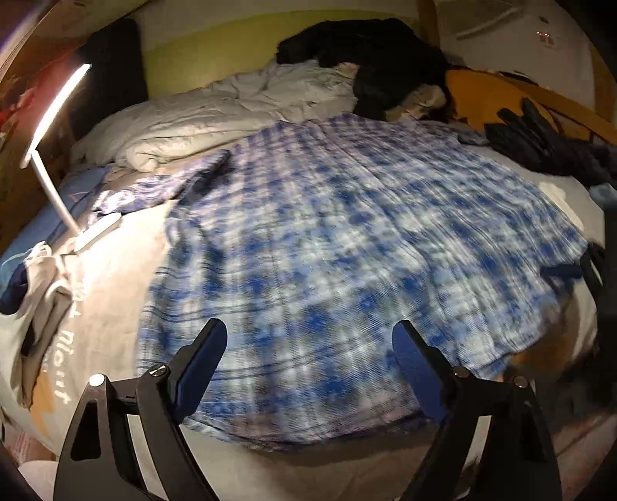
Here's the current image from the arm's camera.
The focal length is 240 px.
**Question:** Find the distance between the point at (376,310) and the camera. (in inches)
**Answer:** 6.7 inches.

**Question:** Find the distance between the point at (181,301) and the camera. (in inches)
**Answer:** 8.1 inches.

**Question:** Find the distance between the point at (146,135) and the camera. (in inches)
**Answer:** 24.8 inches.

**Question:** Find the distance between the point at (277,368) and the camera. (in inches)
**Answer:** 6.1 inches.

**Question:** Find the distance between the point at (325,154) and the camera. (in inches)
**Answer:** 16.5 inches.

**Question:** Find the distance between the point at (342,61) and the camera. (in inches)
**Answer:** 26.9 inches.

